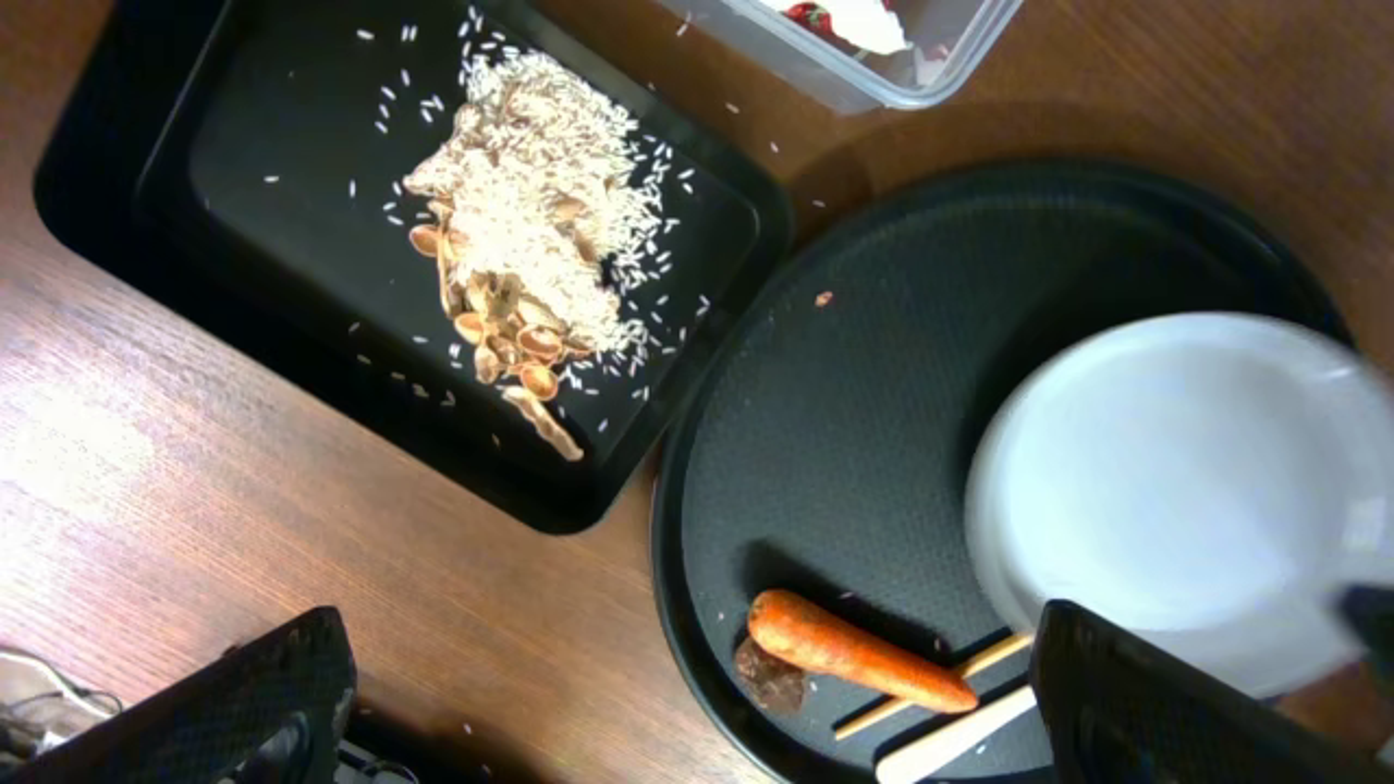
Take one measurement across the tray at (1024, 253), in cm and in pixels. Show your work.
True size ~ 33.5 cm
Opposite edges: (681, 667), (1190, 188)
Size in the image = sqrt((1190 - 681)**2 + (667 - 188)**2) = 699 px
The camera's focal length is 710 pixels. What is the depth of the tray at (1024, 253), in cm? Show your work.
Distance = focal length * true size / size in the image = 710 * 33.5 / 699 = 34.0 cm
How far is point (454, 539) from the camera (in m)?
0.365
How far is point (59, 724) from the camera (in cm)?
38.1
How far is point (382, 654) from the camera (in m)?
0.379
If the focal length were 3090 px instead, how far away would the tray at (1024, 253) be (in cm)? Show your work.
Distance = focal length * true size / size in the image = 3090 * 33.5 / 699 = 148.1 cm
